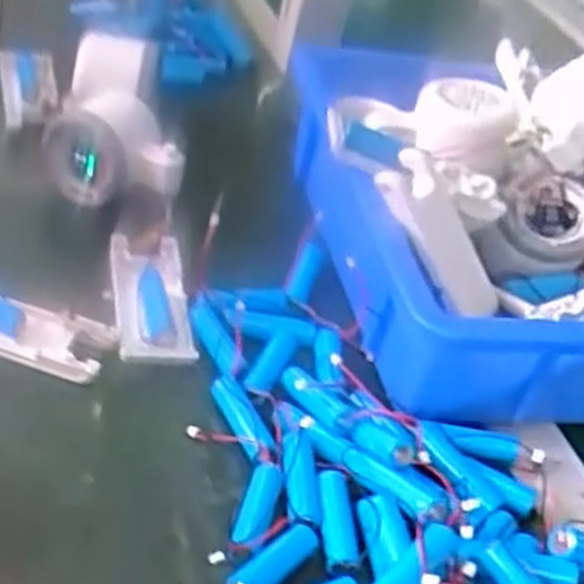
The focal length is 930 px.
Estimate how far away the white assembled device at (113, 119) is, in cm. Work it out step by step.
Opposite edges: (95, 31), (95, 207)
Physical span ≈ 11.6 cm
Span in pixels = 207 - 31 = 176 px
Distance from the camera = focal length * physical span / span in pixels = 930 * 11.6 / 176 = 61.3 cm
